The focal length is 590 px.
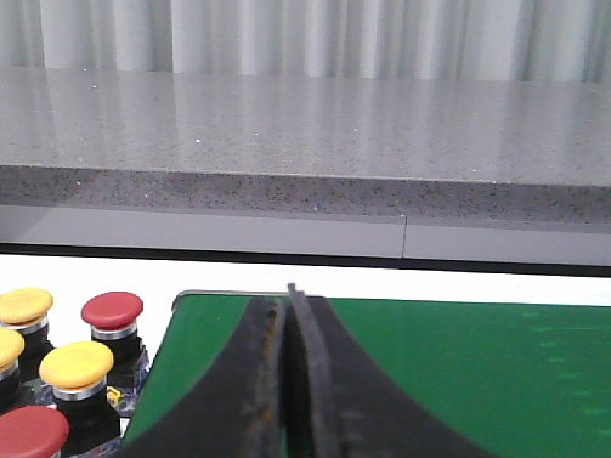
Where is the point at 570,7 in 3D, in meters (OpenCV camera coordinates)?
(0.474, -0.397, 1.076)

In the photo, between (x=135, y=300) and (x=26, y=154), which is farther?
(x=26, y=154)

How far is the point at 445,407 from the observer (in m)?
0.31

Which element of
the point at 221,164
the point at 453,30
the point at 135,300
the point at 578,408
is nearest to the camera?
the point at 578,408

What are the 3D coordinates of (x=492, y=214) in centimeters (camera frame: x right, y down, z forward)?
(17.6, -1.4, 57.1)

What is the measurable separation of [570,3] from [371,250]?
75.5 cm

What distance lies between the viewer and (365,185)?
1.845ft

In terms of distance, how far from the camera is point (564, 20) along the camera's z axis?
1088 millimetres

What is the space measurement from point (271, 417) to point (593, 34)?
121.9cm

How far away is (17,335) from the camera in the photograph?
347 millimetres

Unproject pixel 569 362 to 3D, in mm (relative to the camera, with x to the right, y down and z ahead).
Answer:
(149, 75, 350)

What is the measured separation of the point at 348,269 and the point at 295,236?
0.06 meters

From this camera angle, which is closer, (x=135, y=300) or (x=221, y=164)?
(x=135, y=300)

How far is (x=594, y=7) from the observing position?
42.50 inches

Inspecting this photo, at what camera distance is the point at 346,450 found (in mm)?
67

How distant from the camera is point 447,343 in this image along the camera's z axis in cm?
36.3

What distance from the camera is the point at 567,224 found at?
0.58 m

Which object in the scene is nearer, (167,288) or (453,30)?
(167,288)

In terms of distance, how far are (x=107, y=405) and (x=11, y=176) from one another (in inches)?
12.89

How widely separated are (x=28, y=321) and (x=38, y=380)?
0.151 ft

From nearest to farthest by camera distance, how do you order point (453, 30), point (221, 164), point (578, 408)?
point (578, 408) < point (221, 164) < point (453, 30)

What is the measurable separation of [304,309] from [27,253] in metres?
0.58

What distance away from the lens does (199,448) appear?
6.5 cm
